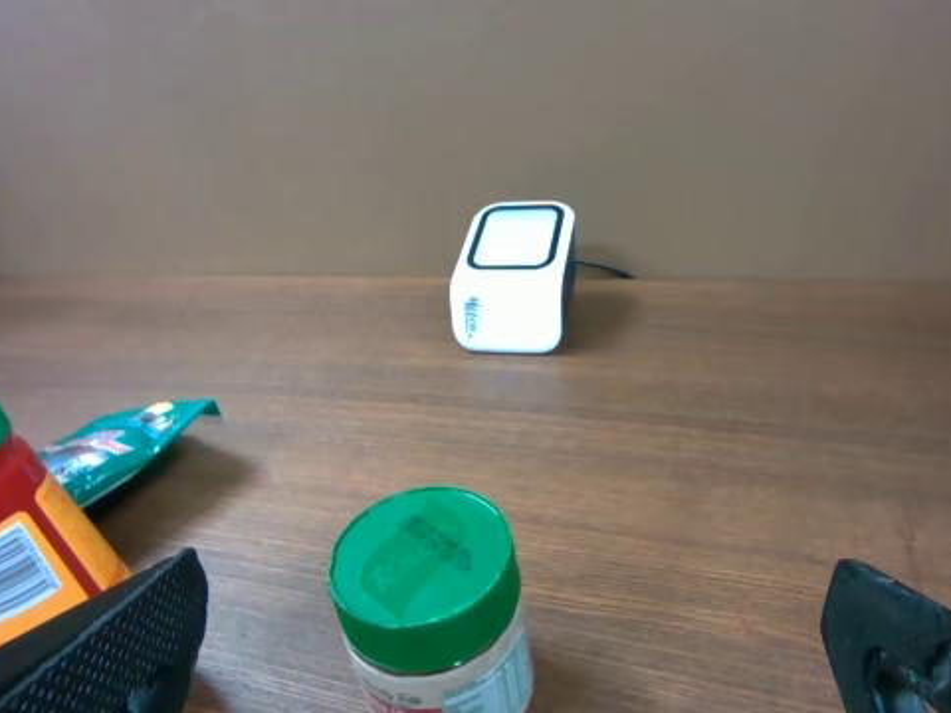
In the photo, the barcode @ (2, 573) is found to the left of the gripper.
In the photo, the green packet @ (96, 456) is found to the left of the gripper.
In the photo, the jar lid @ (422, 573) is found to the left of the gripper.
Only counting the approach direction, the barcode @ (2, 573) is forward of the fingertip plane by 12 cm.
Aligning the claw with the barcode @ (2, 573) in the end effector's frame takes 20 cm left and 11 cm down.
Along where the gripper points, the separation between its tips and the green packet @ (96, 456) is 24 cm.
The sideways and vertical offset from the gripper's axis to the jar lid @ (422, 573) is 3 cm left and 8 cm down.
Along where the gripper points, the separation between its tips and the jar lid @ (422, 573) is 9 cm.
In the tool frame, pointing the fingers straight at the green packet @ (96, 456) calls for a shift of 25 cm left and 14 cm down.
